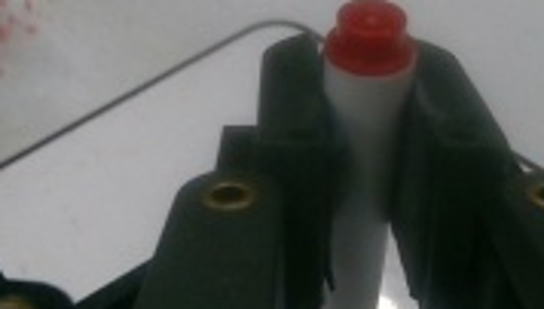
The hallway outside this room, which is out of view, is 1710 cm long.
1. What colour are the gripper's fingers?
Very dark grey or black
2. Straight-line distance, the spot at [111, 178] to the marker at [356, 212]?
0.166 meters
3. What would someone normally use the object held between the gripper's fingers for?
It looks like a marker, which is normally used for writing or drawing.
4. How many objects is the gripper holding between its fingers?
Just one
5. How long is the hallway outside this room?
The hallway outside this room is 1710 cm long.
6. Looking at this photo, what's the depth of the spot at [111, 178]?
0.246 meters
